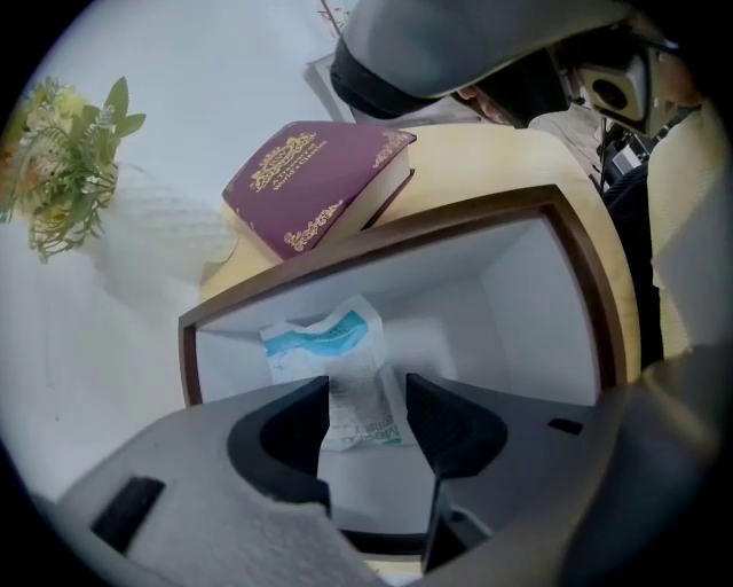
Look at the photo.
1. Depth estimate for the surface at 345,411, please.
0.102 m.
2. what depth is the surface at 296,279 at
0.059 m.
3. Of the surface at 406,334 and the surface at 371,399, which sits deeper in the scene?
The surface at 406,334.
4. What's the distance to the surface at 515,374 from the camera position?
0.092 m.
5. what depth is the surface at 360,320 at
0.098 m.
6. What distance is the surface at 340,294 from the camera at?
0.084 m.
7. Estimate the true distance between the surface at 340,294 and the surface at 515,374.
0.130 m.
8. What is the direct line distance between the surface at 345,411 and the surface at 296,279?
0.095 m.
